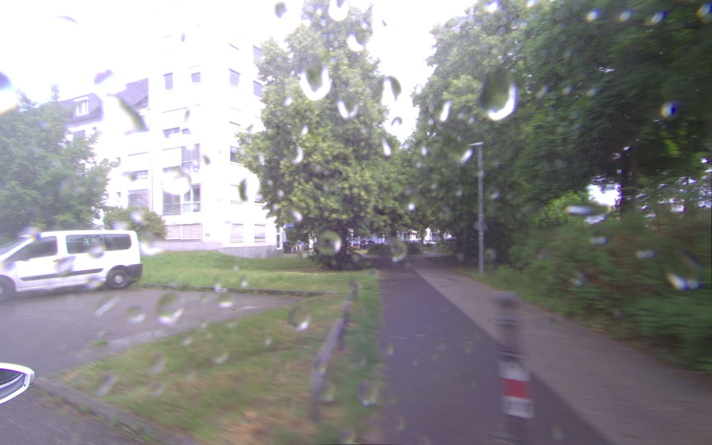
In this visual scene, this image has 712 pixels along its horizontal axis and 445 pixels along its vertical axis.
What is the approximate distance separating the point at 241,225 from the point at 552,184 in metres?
25.5

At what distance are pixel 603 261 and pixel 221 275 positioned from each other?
12827mm

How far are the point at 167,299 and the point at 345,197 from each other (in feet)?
25.4

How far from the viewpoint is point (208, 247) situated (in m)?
28.6

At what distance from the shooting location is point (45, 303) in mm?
8885

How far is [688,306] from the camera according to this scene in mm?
3701

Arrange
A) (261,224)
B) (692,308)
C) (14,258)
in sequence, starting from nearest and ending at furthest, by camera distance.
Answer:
(692,308) < (14,258) < (261,224)

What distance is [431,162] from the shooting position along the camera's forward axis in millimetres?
15635

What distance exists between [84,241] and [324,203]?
856 cm

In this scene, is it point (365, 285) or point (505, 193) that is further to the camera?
point (505, 193)

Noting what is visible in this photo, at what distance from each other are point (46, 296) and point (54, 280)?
512 millimetres

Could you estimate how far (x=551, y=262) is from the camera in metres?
8.34

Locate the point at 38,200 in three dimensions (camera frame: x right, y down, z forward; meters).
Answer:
(-15.34, -1.35, 17.58)

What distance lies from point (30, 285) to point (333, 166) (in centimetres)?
1024

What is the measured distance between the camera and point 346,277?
1291 cm

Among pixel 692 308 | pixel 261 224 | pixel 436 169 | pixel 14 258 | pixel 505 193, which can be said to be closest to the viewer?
pixel 692 308

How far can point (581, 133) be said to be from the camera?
28.1 feet

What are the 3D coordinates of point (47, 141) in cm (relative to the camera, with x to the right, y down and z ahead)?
(-1696, -466, 1999)

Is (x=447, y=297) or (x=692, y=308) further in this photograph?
(x=447, y=297)

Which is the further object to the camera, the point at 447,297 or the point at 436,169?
the point at 436,169

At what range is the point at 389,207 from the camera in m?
15.5

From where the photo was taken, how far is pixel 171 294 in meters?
10.2

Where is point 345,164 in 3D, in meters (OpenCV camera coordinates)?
(-0.47, -2.72, 15.77)
